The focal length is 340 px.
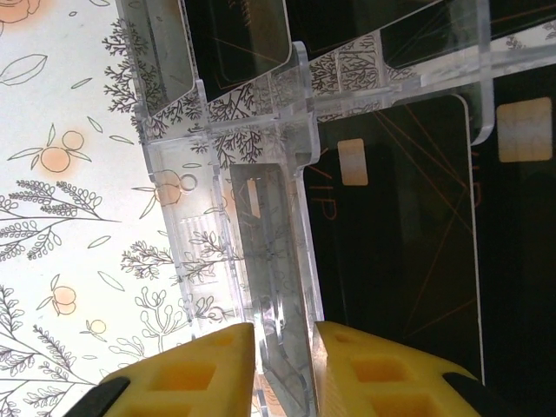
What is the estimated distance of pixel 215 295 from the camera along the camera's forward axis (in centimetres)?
15.5

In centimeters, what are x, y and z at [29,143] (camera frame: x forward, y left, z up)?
(13.9, 10.4, 2.7)

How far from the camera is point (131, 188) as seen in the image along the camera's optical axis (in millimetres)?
145

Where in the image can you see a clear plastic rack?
(252, 113)

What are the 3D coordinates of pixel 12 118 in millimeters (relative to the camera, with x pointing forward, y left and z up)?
(137, 109, 37)

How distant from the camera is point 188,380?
72 mm

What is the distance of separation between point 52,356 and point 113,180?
0.288ft

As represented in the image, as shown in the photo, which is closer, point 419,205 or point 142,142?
point 419,205

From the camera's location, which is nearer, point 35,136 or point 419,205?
point 419,205

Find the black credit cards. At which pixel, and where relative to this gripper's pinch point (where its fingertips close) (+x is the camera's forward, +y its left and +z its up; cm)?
(400, 243), offset (-1.5, -2.7, 2.7)

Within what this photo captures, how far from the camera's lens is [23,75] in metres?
0.134

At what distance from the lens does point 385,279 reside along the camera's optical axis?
0.083 metres

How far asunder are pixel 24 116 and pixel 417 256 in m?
0.156

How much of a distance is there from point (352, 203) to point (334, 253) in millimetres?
16

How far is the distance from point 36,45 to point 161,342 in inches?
5.36

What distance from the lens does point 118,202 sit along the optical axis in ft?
0.478

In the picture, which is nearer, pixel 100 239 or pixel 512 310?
pixel 512 310

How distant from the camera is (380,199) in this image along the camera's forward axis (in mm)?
80

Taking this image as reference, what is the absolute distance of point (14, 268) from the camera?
0.481 feet
